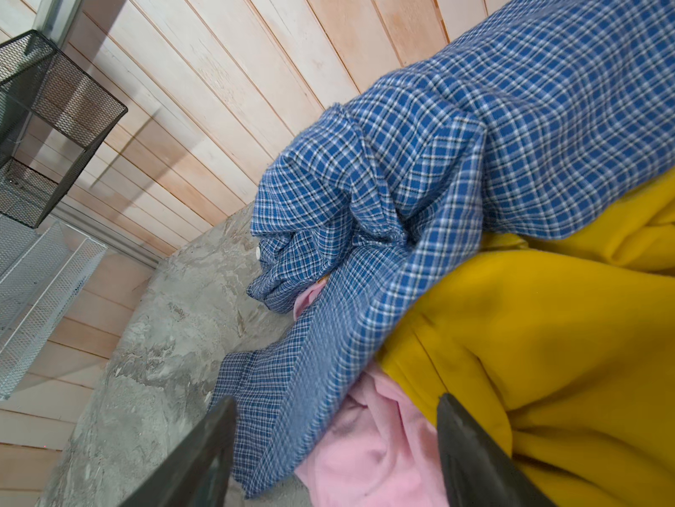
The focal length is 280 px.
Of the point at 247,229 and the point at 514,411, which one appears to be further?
the point at 247,229

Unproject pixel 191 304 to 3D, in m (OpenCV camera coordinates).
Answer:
(-0.276, 0.091, 0.535)

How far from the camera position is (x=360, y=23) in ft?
1.261

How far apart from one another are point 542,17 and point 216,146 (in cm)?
55.0

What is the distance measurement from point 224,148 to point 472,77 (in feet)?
1.730

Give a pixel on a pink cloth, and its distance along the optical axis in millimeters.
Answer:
(366, 461), 181 millimeters

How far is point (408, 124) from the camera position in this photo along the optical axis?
0.123 meters

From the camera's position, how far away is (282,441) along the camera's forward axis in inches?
8.91

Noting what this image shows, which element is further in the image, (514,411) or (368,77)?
(368,77)

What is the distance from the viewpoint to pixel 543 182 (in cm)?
12.0

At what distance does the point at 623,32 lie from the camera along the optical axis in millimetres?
121

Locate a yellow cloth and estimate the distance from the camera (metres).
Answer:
[607, 351], 0.106 metres

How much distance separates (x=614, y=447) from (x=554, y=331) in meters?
0.041

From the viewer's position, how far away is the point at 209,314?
1.553ft

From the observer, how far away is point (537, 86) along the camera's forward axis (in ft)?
0.394

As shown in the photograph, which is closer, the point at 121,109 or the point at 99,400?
the point at 121,109

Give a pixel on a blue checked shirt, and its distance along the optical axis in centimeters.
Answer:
[454,131], 11.3 centimeters

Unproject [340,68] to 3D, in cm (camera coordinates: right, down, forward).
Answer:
(0.4, -26.4, 42.8)

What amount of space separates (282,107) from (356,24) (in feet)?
0.547

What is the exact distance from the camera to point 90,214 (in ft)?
2.462
